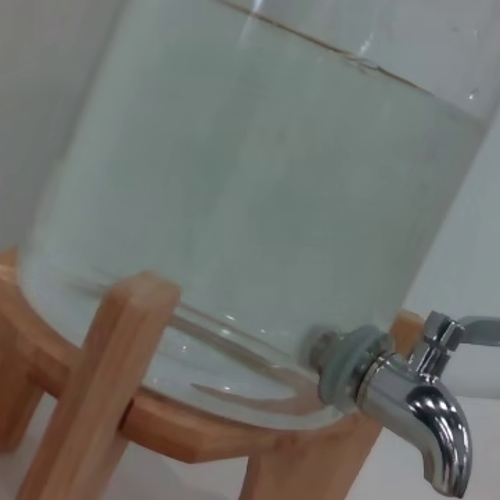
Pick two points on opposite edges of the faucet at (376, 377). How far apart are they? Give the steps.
Real size ≈ 5.0 cm
Edges: (311, 357), (457, 402)
Size in pixels = √((457 - 311)² + (402 - 357)²) = 153 px
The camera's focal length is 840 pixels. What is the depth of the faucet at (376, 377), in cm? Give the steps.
Depth = focal length · real size / size in pixels = 840 · 5.0 / 153 = 27.5 cm
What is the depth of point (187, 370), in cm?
29.1
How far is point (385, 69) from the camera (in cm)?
26.6
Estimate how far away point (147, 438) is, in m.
0.26
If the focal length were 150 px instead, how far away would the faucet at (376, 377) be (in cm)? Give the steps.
Depth = focal length · real size / size in pixels = 150 · 5.0 / 153 = 4.9 cm
